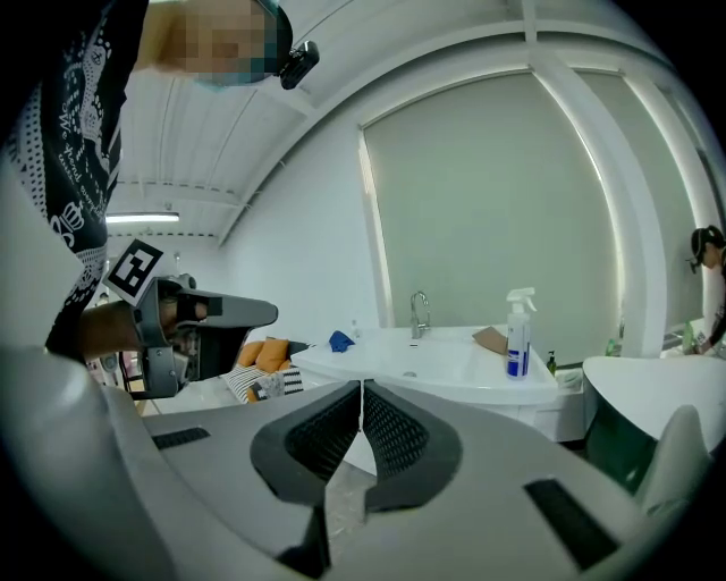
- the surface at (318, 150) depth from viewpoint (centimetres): 133
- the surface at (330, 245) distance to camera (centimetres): 130
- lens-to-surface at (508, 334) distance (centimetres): 38
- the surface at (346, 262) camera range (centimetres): 122
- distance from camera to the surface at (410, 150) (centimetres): 101
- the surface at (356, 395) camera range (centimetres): 10
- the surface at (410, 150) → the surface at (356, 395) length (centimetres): 151
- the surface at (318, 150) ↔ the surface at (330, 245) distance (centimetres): 105
